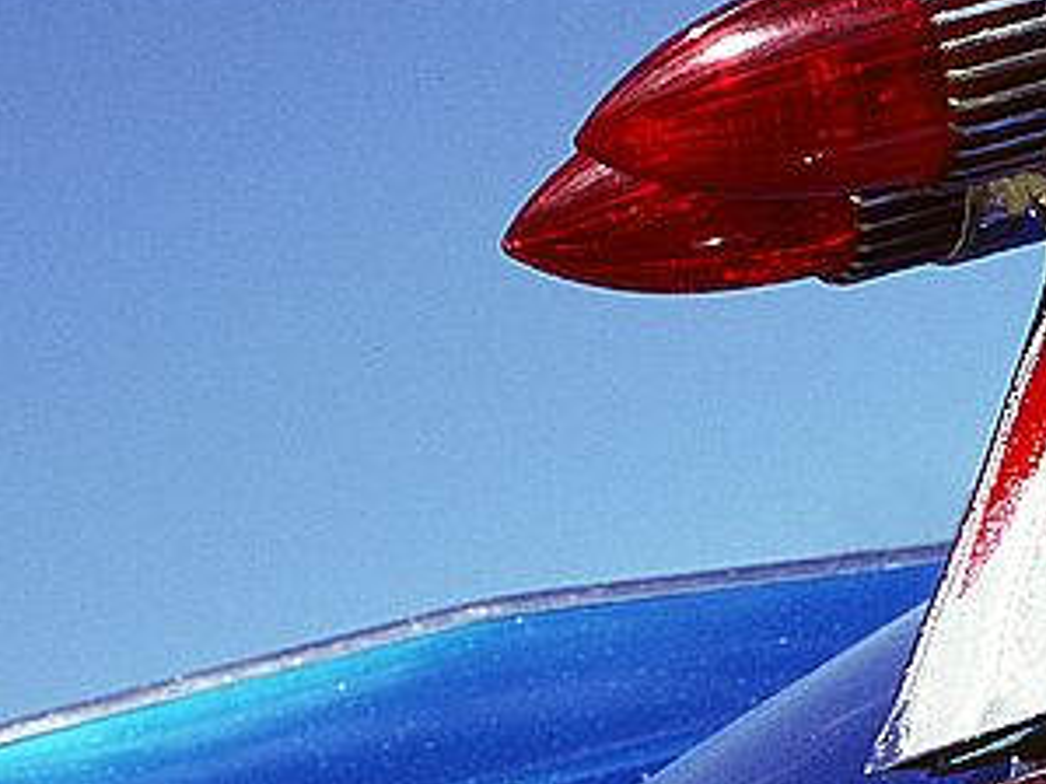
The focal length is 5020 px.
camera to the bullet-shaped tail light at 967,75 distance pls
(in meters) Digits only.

1.37

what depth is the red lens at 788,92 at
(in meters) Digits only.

1.36

